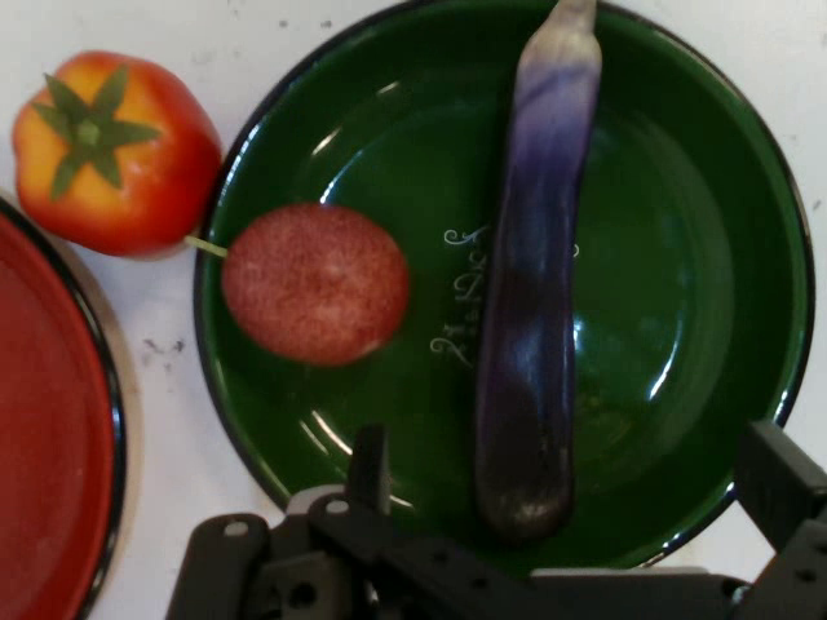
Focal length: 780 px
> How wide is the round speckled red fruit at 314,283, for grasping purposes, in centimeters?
6.6 cm.
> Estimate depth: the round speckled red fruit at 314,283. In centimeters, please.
26.4 cm.
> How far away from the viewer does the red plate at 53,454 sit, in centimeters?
32.5 cm.
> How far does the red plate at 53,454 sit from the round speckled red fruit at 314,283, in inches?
5.8 in.
